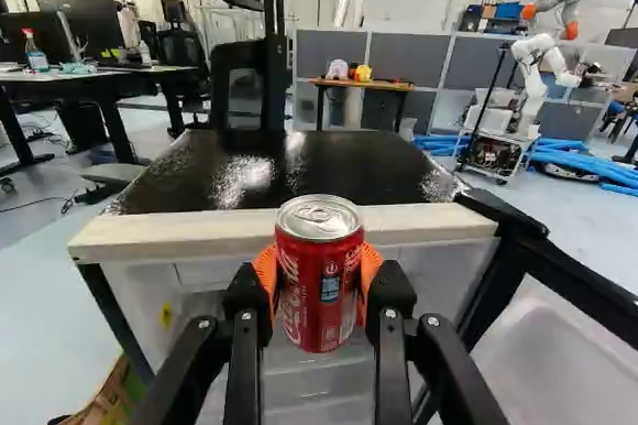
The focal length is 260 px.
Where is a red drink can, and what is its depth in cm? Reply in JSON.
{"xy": [319, 275], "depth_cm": 15.4}
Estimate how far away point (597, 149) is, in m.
3.519
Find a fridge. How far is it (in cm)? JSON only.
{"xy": [286, 379], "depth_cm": 54.2}
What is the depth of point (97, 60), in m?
1.901
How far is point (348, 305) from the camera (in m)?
0.174
